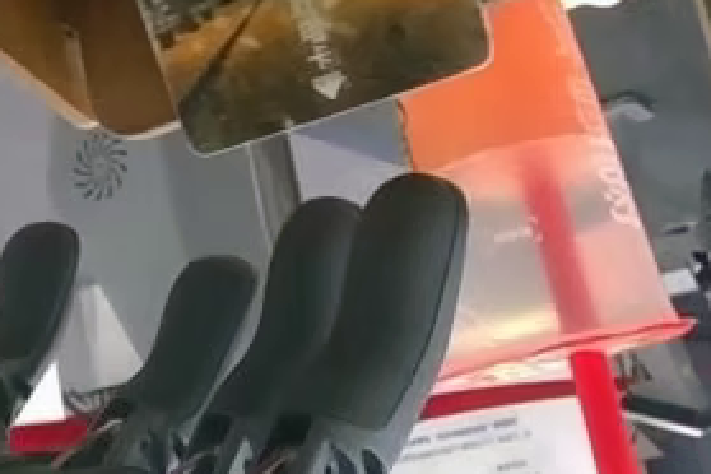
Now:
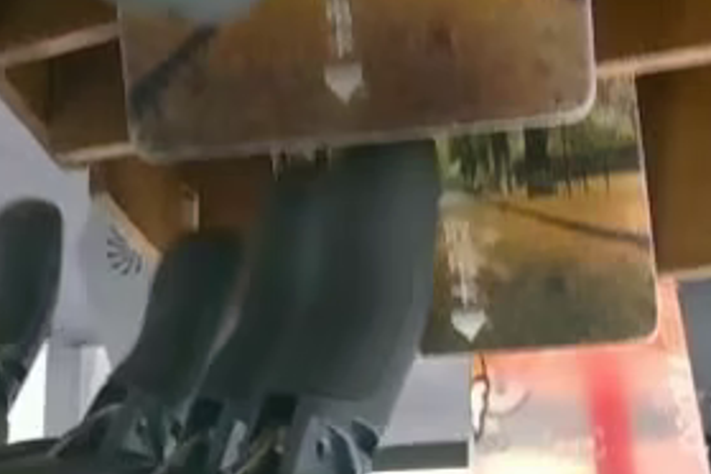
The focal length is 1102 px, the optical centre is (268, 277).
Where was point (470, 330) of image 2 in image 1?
[331, 90]
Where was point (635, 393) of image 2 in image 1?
[567, 183]
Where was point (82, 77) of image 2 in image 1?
out of view
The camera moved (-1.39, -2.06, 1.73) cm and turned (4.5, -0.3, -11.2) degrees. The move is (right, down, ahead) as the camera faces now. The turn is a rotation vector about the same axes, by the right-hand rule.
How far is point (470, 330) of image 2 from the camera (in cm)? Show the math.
Match in image 1: (331, 90)
Lens distortion: small
With the camera's turn undone = (331, 90) rotated by (-4.5, 0.3, 11.2) degrees = (363, 194)
Parallax in y = 194 - 330 = -136 px
Pixels from centre = 194 - 277 = -83 px
Depth = (focal length · move down - pixels from centre · move ahead) / parallax = (1102 · (-2.06) - (-83) · 1.73) / (-136) = (-2270.12 - (-143.59)) / (-136) = -2126.53 / (-136) = 15.6 cm
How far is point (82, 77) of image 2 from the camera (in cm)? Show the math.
Match in image 1: out of view, so can't triangulate
Depth by eye ≈ 15.6 cm
